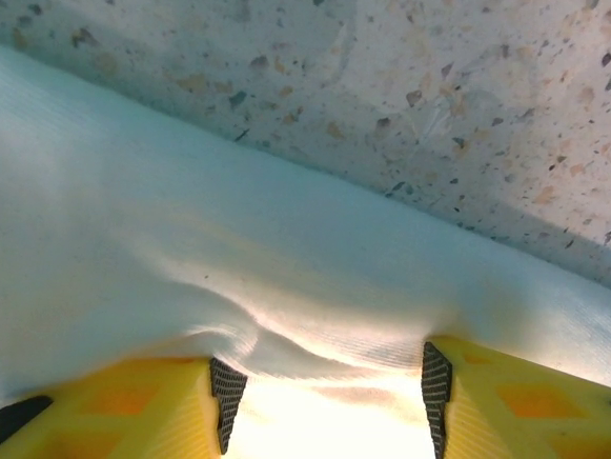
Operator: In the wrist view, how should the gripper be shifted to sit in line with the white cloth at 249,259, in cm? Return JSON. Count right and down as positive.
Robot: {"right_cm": -2, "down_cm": -3}
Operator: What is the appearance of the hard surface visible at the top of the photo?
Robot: Pale and speckled, resembling terrazzo
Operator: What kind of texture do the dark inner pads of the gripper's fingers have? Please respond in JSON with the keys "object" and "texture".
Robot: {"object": "dark gripper pads", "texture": "ridged"}
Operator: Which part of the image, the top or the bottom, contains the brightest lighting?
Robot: The bottom
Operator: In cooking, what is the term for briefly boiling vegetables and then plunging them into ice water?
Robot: Blanching
